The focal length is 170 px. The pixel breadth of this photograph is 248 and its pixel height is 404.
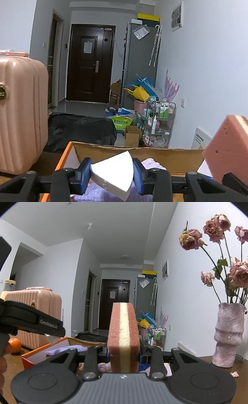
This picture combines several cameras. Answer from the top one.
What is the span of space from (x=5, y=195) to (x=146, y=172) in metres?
0.09

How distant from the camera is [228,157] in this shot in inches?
5.91

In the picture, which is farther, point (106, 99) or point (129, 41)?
point (106, 99)

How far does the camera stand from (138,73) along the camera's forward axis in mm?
2897

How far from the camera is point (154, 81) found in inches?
115.68

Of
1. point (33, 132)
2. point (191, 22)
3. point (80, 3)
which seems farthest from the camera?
point (80, 3)

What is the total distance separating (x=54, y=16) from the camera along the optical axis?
3.16 metres

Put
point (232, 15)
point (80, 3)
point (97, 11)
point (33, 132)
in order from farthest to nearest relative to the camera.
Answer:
point (97, 11), point (80, 3), point (232, 15), point (33, 132)

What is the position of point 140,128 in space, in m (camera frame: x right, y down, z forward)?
(0.224, 0.377, 2.349)

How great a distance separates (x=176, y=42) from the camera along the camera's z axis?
2035 millimetres

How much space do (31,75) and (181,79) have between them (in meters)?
1.78

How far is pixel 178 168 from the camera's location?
1.221ft

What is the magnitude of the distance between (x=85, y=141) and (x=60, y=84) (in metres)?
3.38

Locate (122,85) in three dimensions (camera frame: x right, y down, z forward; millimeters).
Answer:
(-22, -268, 2947)

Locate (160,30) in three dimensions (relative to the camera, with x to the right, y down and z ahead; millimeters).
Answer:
(634, -1225, 2758)

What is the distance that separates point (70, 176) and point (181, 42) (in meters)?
2.03

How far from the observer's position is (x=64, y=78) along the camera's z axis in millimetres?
4359

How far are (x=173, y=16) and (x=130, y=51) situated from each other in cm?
98.8

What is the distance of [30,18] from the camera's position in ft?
6.94

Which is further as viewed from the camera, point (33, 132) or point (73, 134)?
point (73, 134)

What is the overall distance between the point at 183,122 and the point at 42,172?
1.57 meters

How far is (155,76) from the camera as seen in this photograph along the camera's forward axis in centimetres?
292.9

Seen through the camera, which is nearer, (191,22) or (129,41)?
(191,22)
